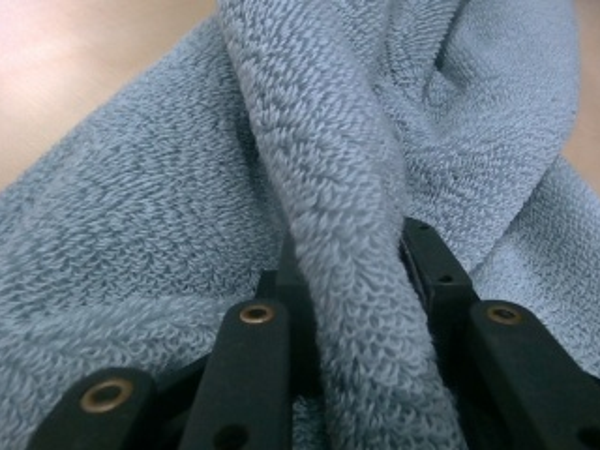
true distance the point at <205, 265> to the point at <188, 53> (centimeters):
7.9
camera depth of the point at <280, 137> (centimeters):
9.2
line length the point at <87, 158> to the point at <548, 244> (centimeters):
17.0
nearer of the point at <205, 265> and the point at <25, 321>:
point at <25, 321>
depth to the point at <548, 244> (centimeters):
16.2
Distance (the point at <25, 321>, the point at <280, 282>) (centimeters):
5.6
